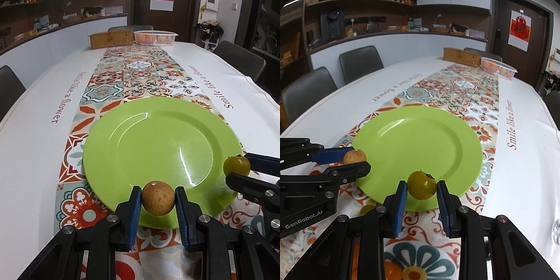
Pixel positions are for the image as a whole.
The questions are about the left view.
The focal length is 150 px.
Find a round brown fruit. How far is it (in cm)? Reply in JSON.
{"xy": [158, 198], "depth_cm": 10.4}
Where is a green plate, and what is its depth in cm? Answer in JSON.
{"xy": [160, 143], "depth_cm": 21.2}
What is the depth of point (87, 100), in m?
0.289
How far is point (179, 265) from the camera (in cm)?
11.9
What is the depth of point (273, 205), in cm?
7.3
